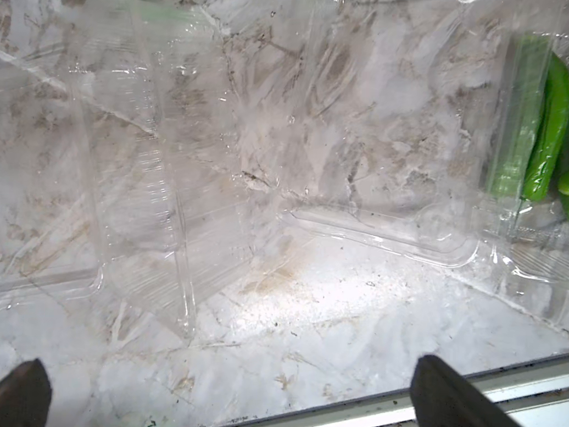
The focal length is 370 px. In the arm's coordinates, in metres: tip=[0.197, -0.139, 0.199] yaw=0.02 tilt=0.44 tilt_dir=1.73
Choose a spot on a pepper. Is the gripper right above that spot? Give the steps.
Pepper: pixel (558, 82)
Going straight down, the gripper lands at: (250, 226)
Gap right in the picture ≈ 0.208 m
Gap up in the picture ≈ 0.097 m
Picture right, in the arm's axes = (cos(yaw), sin(yaw)) = (cos(0.02), sin(0.02)) = (1.000, 0.020)
Picture up, in the arm's axes = (-sin(yaw), cos(yaw)) = (-0.020, 1.000)
Move = gap right × picture right + gap up × picture up = 0.208 × (1.000, 0.020) + 0.097 × (-0.020, 1.000) = (0.206, 0.101) m
Goal = tip + move = (0.197, -0.139) + (0.206, 0.101) = (0.403, -0.038) m
Length of the move = √(0.206² + 0.101²) = 0.229 m
Lined up (within 0.02 m)? 0.229 ≥ 0.02, so no
